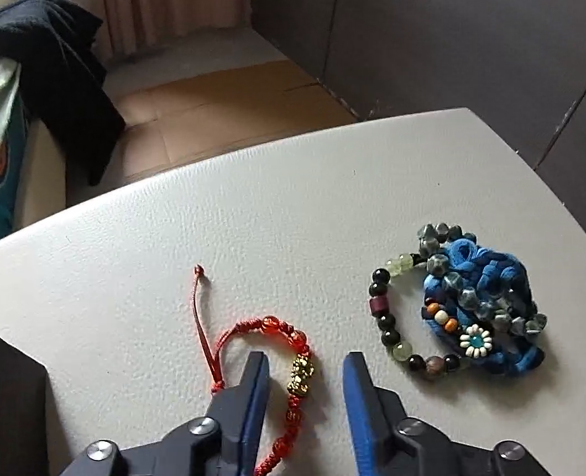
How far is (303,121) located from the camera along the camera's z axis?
0.950 m

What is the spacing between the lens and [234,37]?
1338 millimetres

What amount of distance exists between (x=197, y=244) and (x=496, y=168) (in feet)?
0.647

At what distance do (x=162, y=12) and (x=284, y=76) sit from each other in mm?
636

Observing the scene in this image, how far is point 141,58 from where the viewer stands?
1.208 metres

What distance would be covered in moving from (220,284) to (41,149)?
2.000 feet

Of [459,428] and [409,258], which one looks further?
[409,258]

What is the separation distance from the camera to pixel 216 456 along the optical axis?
0.065 meters

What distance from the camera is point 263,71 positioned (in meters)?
1.134

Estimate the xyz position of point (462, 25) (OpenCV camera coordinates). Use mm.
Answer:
(327, -432, 517)

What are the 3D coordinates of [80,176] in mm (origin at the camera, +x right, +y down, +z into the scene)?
(-568, -180, 779)

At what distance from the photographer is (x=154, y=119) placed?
3.080ft

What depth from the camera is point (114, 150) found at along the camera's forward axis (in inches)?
33.55

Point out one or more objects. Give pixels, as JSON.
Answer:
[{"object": "red braided cord bracelet", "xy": [296, 377]}]

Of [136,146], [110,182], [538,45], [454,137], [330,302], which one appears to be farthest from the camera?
[136,146]

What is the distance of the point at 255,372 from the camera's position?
0.320ft

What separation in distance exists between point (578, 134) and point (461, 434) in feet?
1.792

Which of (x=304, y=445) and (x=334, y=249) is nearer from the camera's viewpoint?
(x=304, y=445)
